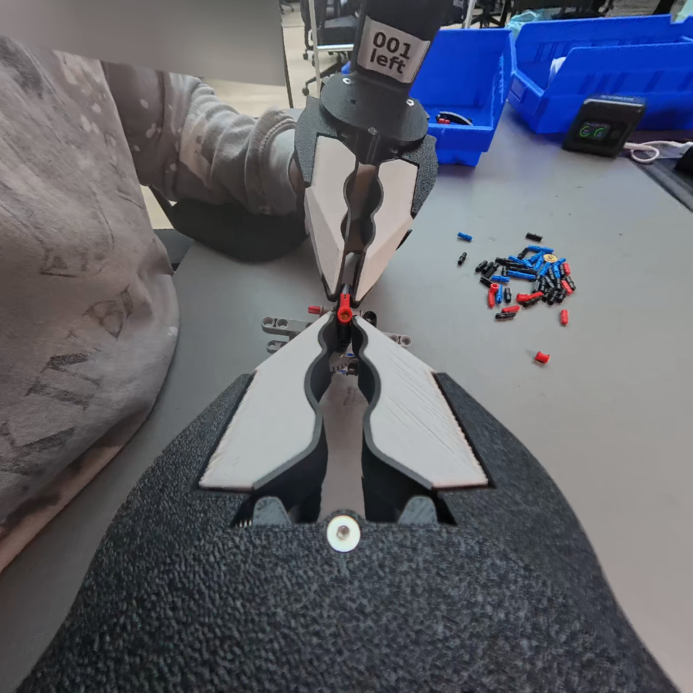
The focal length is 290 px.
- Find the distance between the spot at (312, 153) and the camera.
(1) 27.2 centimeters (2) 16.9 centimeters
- 2
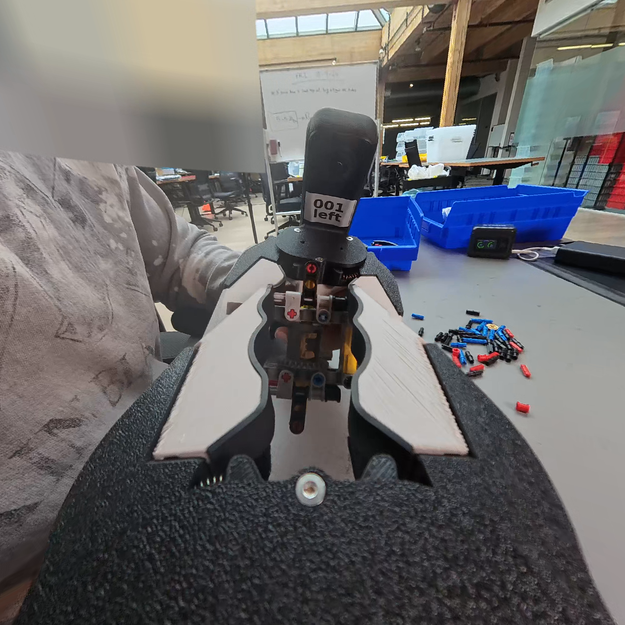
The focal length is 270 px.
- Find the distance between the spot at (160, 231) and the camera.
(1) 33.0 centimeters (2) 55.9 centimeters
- 1
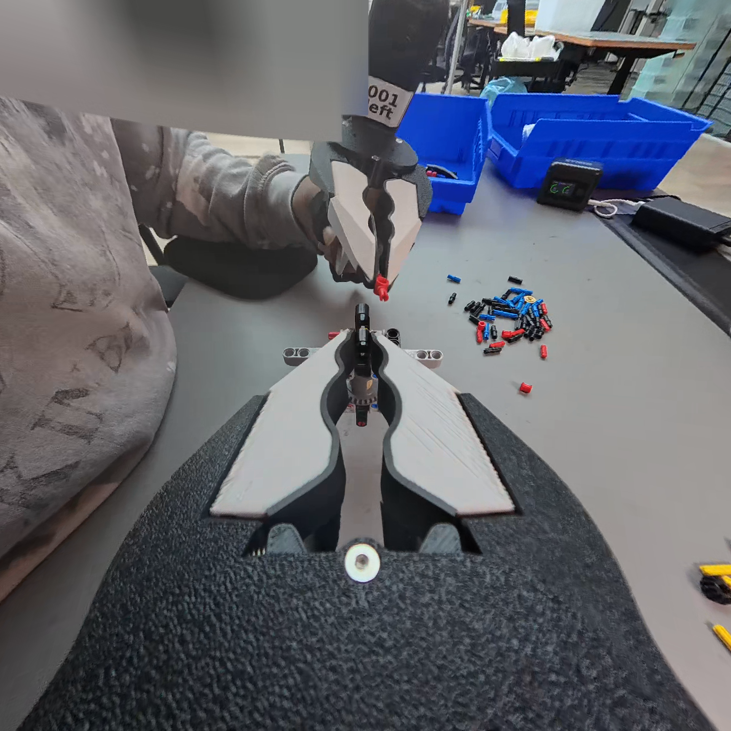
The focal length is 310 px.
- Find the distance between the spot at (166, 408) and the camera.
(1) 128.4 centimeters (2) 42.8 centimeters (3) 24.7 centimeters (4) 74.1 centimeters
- 3
